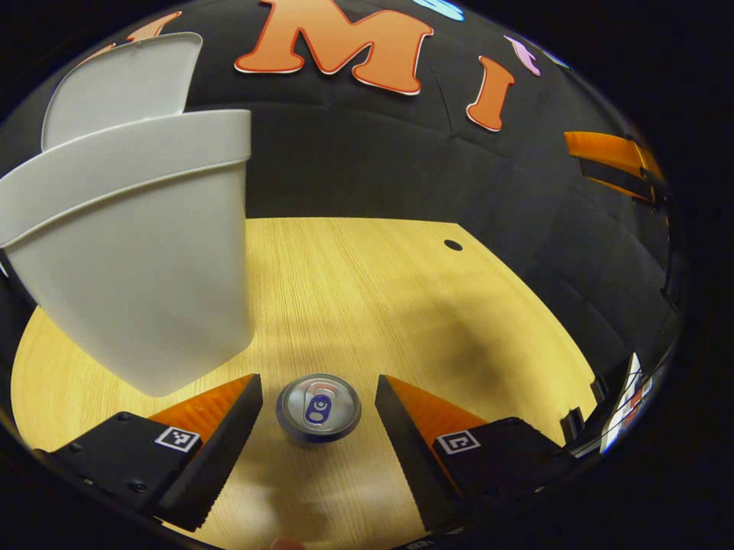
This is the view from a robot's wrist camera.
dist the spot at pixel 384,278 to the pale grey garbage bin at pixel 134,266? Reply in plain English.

The 3D distance between the spot at pixel 384,278 and the pale grey garbage bin at pixel 134,266 comes to 39.6cm.

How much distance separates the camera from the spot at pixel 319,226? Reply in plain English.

The camera sees the spot at pixel 319,226 at a depth of 55.8cm.

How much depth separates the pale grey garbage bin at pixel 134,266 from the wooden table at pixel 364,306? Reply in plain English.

The wooden table at pixel 364,306 sits deeper in the scene than the pale grey garbage bin at pixel 134,266, by 27.6cm.

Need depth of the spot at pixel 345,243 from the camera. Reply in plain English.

The scene depth at the spot at pixel 345,243 is 52.5cm.

